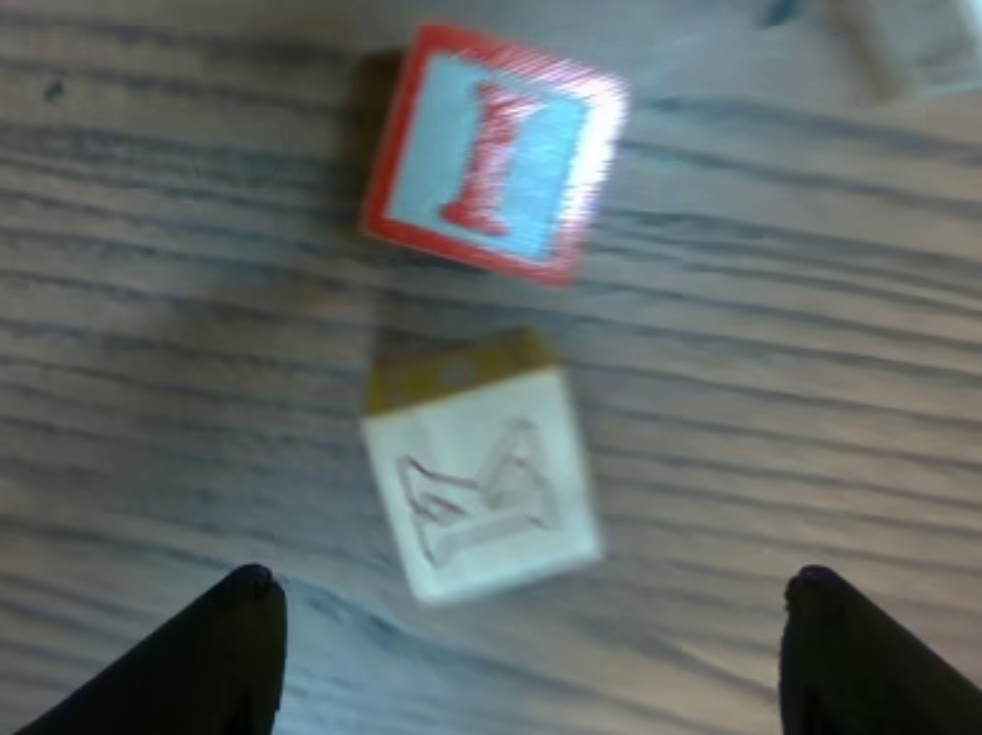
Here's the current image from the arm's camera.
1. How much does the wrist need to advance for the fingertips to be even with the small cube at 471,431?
27 millimetres
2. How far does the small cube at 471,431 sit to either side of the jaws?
6 millimetres to the left
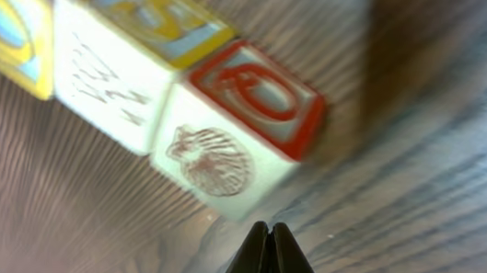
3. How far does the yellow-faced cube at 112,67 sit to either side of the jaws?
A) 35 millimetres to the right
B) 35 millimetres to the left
B
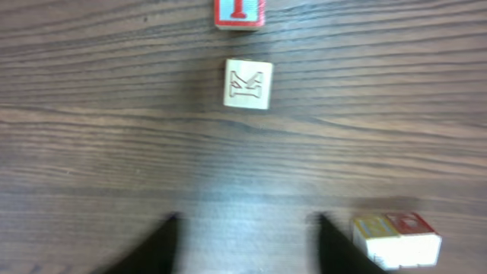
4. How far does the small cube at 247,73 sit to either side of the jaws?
3 millimetres to the right
